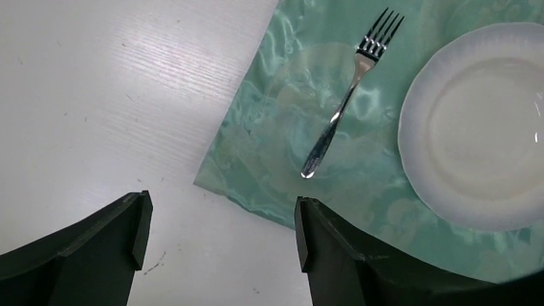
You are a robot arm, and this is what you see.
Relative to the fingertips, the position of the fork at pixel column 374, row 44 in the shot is higher.
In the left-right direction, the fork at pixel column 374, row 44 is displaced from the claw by 14.8 centimetres to the right.
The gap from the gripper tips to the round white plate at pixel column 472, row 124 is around 36.4 centimetres.
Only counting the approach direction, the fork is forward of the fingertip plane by 26.2 centimetres.
